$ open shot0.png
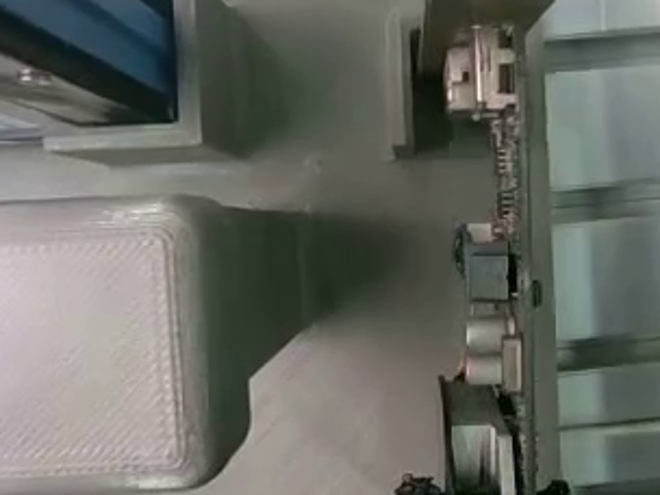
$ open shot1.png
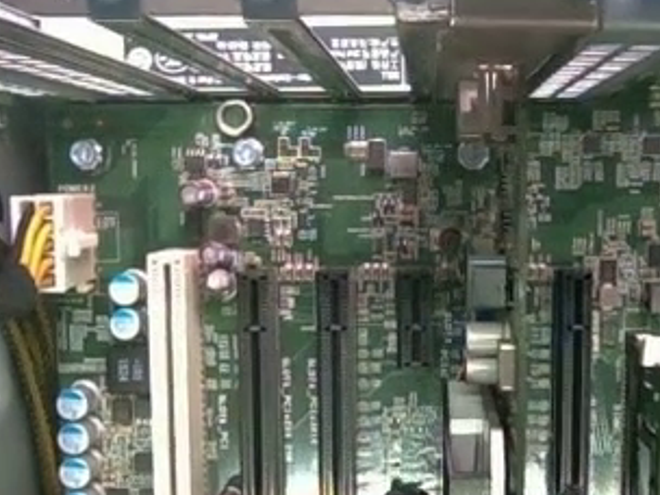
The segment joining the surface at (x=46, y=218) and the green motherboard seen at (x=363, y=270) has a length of 7.7 centimetres.
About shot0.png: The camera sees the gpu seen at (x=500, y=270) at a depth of 14.5 centimetres.
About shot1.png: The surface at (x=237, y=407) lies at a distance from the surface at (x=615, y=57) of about 13.9 centimetres.
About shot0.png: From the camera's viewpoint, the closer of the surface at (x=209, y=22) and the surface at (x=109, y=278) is the surface at (x=109, y=278).
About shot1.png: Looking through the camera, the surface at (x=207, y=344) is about 23.1 centimetres away.
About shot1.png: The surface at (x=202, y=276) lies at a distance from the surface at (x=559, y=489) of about 10.9 centimetres.
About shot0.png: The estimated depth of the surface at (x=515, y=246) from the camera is 14.5 centimetres.
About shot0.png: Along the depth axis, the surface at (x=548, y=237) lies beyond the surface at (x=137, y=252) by 13.6 centimetres.
